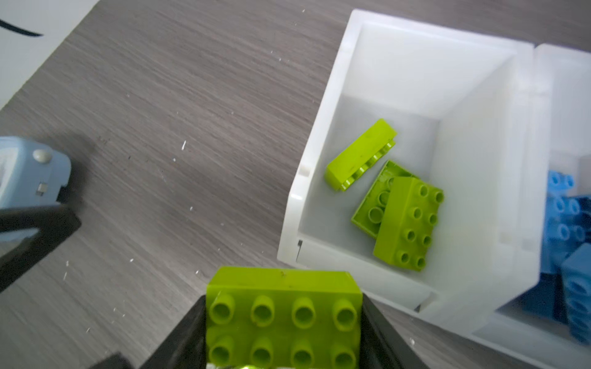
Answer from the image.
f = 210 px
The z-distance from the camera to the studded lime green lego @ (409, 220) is 6in.
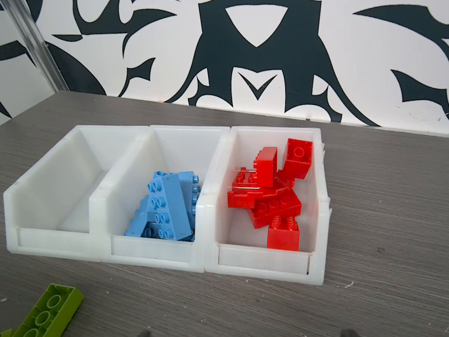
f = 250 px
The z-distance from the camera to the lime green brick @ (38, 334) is 9in.
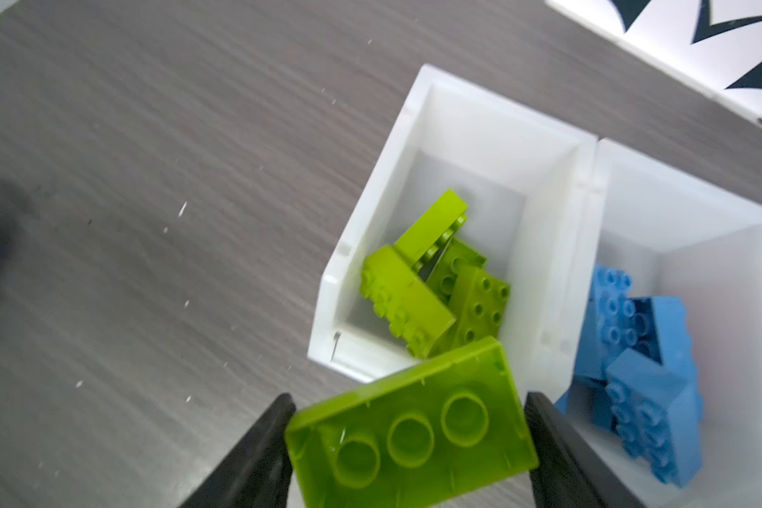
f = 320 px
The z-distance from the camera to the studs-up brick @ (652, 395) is 6in.
